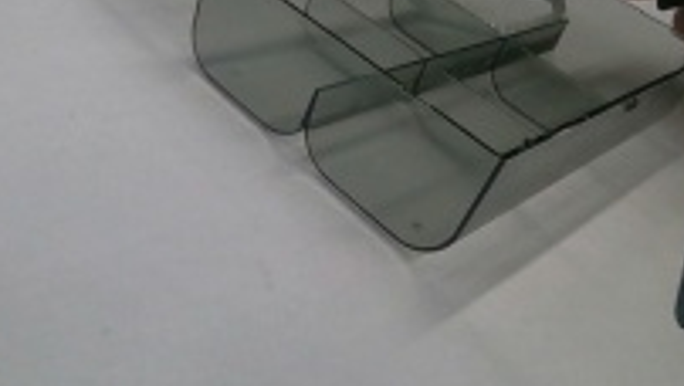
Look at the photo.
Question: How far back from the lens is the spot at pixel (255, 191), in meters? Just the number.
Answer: 0.222

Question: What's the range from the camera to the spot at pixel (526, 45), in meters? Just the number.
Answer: 0.337

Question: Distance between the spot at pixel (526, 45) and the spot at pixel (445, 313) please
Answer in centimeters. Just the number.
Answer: 16.8

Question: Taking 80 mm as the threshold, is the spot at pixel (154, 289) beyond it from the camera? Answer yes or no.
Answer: yes

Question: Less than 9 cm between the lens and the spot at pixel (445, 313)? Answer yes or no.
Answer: no

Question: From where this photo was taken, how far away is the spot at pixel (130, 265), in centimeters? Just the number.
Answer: 18.2

